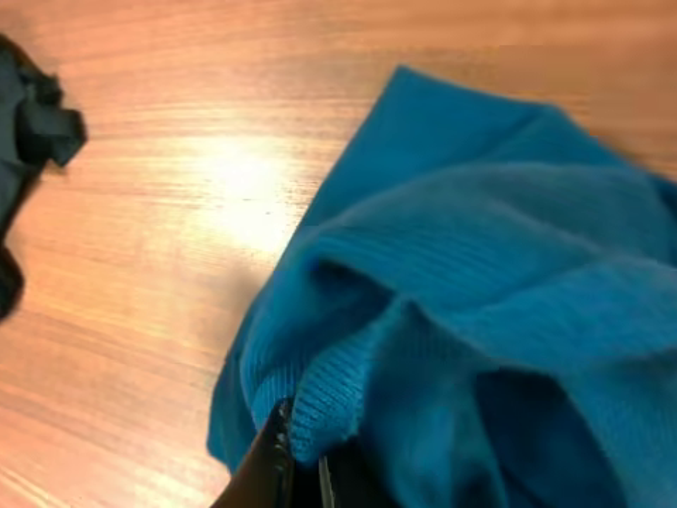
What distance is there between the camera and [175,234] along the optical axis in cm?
30.9

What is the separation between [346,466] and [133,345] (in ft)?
0.964

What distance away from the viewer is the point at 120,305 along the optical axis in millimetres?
323

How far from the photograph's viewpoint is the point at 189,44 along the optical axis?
318 mm

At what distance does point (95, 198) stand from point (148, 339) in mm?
120

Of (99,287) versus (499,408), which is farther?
(99,287)

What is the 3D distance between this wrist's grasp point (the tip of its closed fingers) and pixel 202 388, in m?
0.219

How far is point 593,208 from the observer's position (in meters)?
0.180

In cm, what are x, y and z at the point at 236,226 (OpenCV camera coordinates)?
(-6.6, -1.8, 29.1)

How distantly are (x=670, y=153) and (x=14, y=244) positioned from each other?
456 millimetres

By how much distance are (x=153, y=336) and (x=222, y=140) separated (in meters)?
0.142

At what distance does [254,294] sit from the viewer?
11.10 inches

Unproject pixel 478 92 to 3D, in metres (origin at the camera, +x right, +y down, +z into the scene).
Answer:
(0.068, -0.078, 0.225)

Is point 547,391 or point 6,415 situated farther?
point 6,415

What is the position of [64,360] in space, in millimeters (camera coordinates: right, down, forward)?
(-212, 82, 341)

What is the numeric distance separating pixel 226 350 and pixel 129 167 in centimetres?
15.8

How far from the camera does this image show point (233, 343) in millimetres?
282

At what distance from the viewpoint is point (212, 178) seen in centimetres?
30.1

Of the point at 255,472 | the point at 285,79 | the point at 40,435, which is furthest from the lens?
the point at 40,435

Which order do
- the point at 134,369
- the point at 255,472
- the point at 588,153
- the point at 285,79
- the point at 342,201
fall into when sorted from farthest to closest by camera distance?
the point at 134,369, the point at 285,79, the point at 342,201, the point at 588,153, the point at 255,472

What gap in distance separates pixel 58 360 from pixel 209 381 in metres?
0.146

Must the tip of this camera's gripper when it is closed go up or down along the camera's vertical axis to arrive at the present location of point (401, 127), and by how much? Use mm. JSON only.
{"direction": "up", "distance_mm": 99}

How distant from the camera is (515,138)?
0.694ft

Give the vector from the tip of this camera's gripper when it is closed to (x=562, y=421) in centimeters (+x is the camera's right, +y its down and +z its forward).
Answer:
(10.3, 3.9, 11.0)

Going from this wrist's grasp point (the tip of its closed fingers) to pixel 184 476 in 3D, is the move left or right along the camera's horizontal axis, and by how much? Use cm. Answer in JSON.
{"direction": "left", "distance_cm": 9.5}

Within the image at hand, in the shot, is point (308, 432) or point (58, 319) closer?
point (308, 432)

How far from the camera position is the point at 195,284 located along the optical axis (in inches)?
11.78
